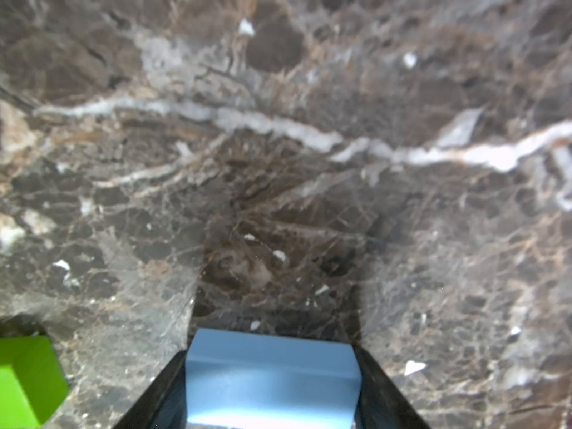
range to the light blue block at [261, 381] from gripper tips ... 0.7 in.
